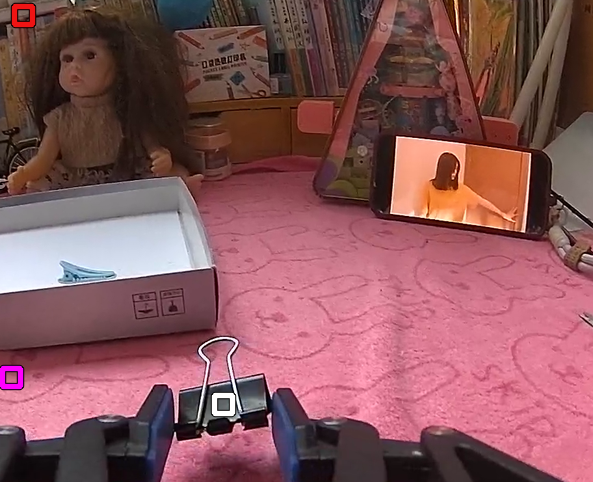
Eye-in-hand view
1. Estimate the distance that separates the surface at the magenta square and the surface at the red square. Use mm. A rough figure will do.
509 mm
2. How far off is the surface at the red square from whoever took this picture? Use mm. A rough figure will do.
500 mm
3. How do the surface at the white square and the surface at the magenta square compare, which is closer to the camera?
The surface at the white square
